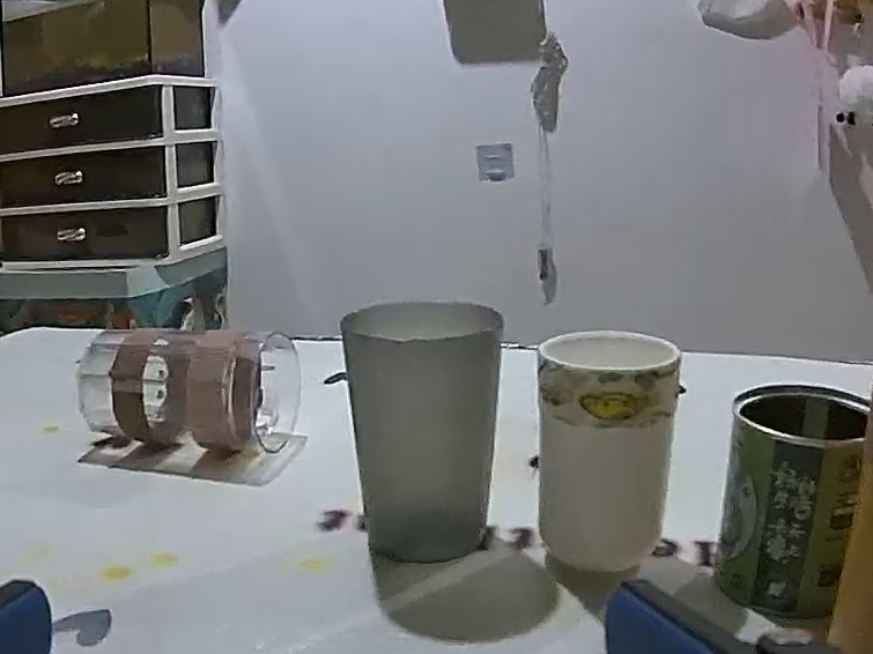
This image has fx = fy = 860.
Q: If someone at the camera is told to take the leftmost of the two, which do they pick, the green can at (794,456) or the white mug at (603,388)?
A: the white mug
Q: Is the horizontal gap from the green can at (794,456) to the left edge bigger than half the image width?
A: yes
Q: If the white mug at (603,388) slid into the grey tumbler at (422,362), which way would the grey tumbler at (422,362) get knocked from the camera's view, right or left?
A: left
